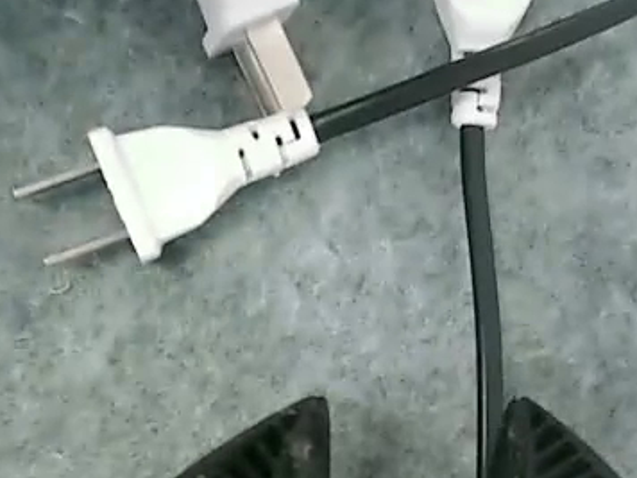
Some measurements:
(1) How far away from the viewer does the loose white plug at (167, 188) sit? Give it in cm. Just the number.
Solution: 14.4
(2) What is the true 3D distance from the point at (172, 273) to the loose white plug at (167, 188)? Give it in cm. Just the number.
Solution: 1.9
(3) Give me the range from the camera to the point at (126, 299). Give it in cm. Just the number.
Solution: 15.4
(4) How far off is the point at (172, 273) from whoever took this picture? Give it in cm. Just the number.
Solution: 15.5
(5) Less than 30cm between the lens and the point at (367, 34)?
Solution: yes
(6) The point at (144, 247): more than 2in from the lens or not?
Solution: yes
